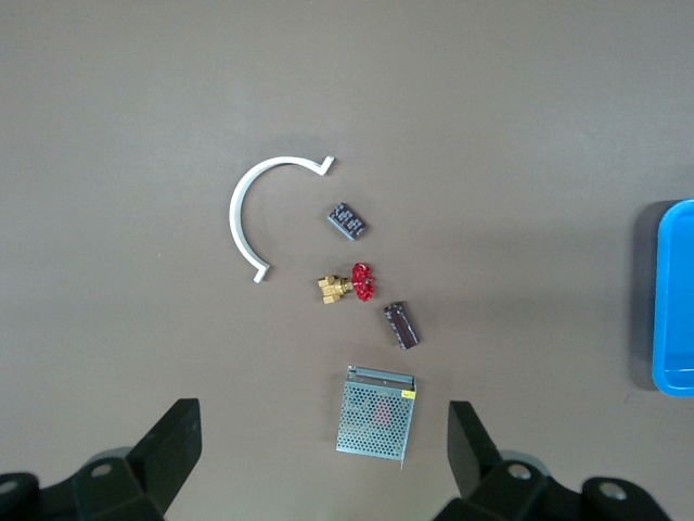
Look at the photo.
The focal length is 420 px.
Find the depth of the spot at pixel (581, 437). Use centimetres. Maybe 61.3cm.
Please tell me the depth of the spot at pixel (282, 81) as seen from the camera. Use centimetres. I'd say 55.7cm.
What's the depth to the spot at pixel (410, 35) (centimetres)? 53.6cm, roughly.
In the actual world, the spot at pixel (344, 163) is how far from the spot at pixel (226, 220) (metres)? Just about 0.186m.
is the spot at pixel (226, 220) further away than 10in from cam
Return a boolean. True
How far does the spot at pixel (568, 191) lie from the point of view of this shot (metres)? About 0.555m.
